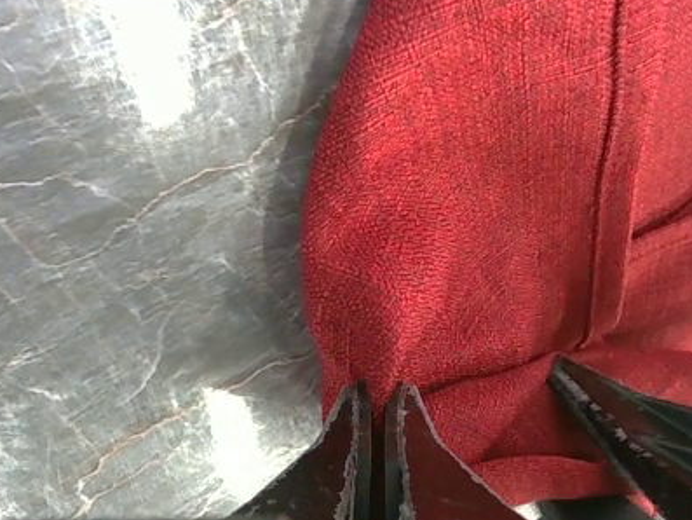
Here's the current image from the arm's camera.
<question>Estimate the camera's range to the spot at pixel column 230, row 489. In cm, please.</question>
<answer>I'd estimate 16.9 centimeters.</answer>
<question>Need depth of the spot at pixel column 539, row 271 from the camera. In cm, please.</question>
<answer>The spot at pixel column 539, row 271 sits about 18.7 centimeters away.</answer>
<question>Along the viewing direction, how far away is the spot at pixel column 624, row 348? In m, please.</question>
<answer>About 0.232 meters.</answer>
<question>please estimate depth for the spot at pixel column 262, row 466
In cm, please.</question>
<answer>About 17.1 centimeters.</answer>
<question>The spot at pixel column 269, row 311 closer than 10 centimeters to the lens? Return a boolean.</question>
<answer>False</answer>
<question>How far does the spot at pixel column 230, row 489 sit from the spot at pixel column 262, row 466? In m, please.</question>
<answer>Around 0.009 meters, point to point.</answer>
